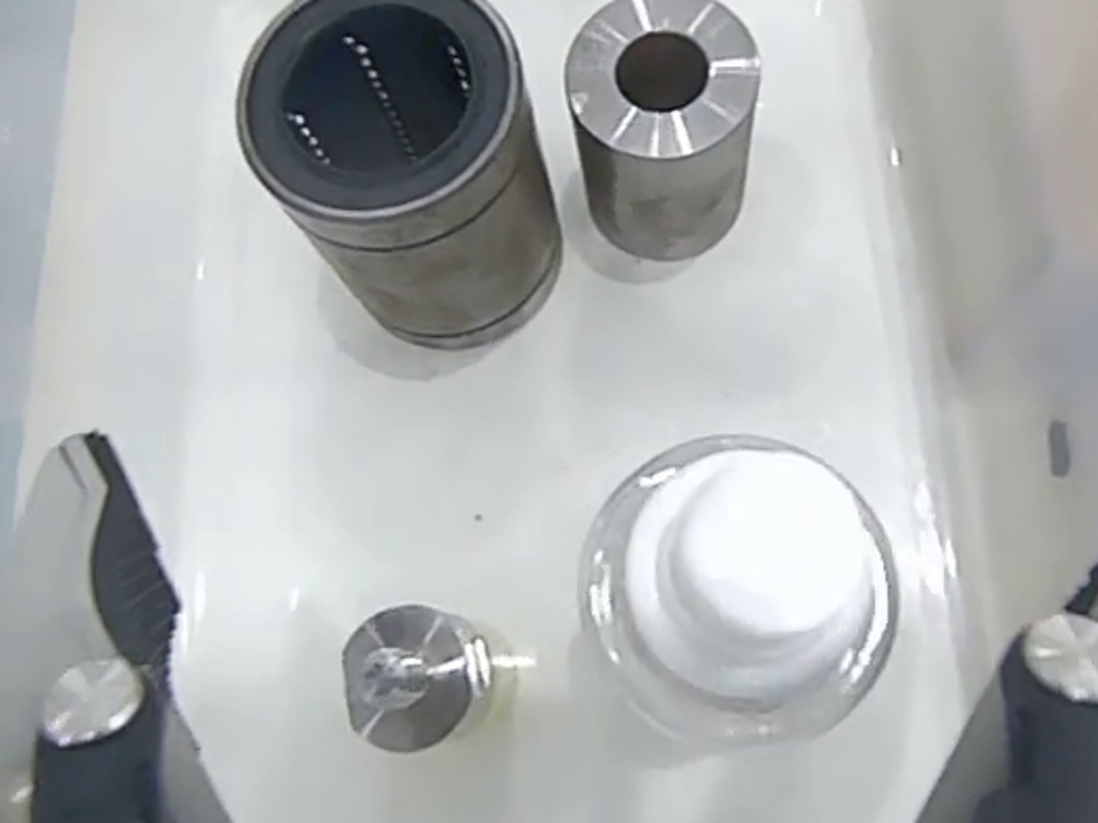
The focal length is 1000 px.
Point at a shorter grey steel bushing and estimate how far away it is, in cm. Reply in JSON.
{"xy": [667, 144], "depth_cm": 18.8}
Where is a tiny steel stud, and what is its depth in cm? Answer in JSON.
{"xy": [417, 678], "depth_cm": 16.9}
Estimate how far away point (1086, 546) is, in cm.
16.0
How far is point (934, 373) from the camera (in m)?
0.225
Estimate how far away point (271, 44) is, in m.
0.179
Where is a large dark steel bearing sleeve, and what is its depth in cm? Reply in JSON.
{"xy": [398, 176], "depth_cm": 16.9}
